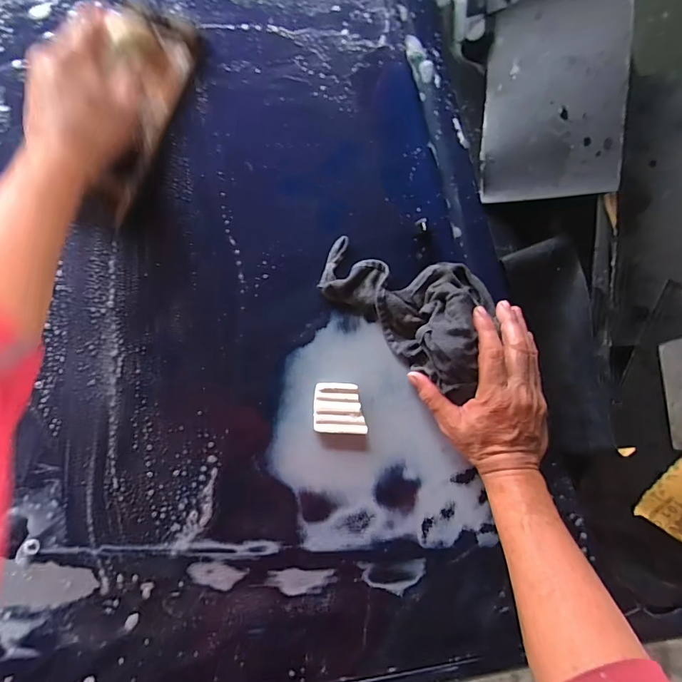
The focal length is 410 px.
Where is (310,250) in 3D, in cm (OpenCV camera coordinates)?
(-3.3, -9.8, 44.7)

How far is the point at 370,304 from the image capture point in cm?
43.4

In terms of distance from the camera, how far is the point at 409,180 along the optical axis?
0.460 m

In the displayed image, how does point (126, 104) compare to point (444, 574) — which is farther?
point (444, 574)

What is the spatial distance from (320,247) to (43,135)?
10.03 inches

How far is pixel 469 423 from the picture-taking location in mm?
405

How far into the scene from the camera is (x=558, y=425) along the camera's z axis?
0.469m

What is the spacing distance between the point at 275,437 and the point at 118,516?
185 mm

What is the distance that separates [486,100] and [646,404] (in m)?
0.403

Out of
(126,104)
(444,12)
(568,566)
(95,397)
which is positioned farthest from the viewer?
(444,12)

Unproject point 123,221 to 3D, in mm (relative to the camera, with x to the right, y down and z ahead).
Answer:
(-229, -126, 435)

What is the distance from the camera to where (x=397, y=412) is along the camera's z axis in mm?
444

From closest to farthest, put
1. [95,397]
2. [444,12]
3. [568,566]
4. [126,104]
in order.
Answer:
1. [568,566]
2. [126,104]
3. [95,397]
4. [444,12]

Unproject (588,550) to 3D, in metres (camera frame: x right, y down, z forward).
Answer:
(0.271, 0.229, 0.453)

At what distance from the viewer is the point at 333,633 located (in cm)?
45.6

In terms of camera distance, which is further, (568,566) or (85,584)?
(85,584)

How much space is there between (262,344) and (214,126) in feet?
0.803

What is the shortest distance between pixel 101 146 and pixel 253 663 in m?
0.548

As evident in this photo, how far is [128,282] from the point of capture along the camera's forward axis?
1.440 feet

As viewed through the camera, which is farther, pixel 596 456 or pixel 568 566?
pixel 596 456

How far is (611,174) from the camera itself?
1.429ft

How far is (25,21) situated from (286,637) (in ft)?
2.425

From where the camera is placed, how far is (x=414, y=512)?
17.55 inches
